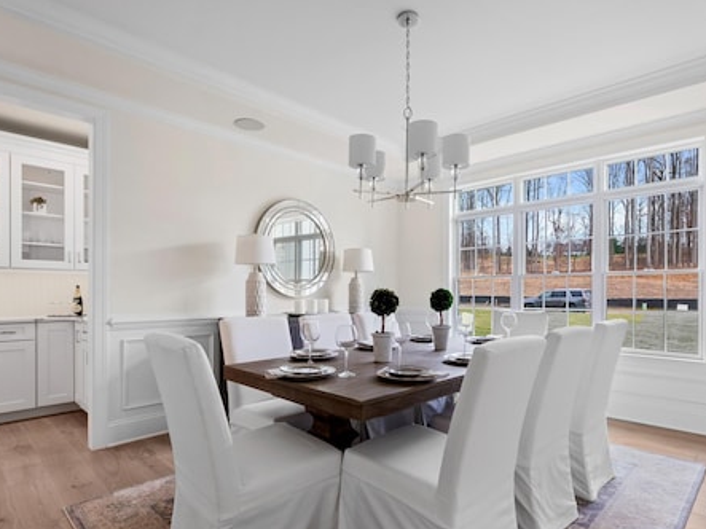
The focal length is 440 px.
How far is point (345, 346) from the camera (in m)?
2.16
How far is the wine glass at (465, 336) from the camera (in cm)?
260.0
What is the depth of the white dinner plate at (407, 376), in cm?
190.5
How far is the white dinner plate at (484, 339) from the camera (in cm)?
295.5
